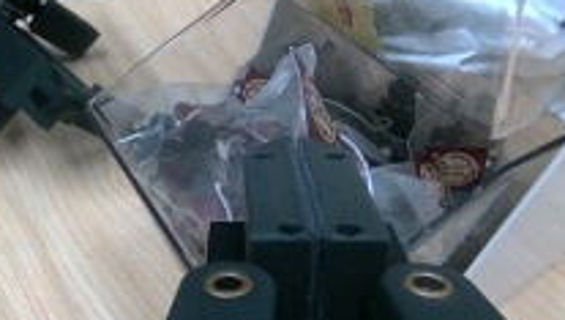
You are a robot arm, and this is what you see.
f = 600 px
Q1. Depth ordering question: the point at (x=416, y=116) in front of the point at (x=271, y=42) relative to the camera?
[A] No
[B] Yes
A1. [B]

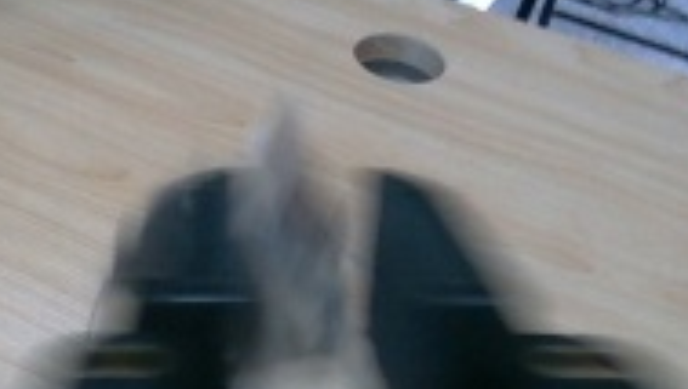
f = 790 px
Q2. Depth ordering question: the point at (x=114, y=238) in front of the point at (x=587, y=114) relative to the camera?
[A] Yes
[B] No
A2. [A]

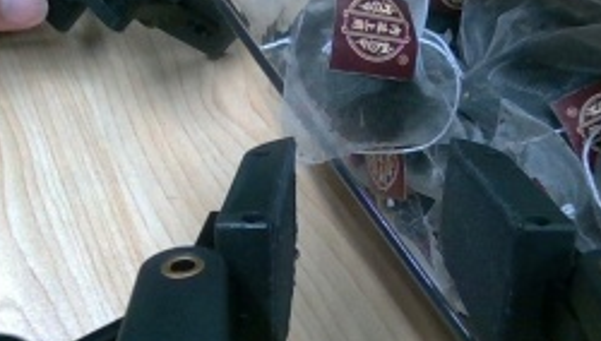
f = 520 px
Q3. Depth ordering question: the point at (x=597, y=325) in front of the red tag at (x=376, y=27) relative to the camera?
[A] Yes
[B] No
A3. [A]

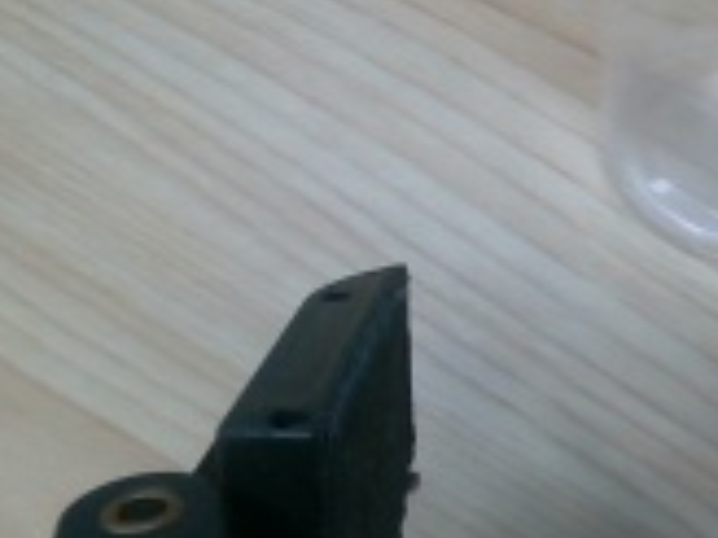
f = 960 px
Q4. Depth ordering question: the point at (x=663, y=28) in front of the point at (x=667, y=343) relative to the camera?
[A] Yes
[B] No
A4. [B]

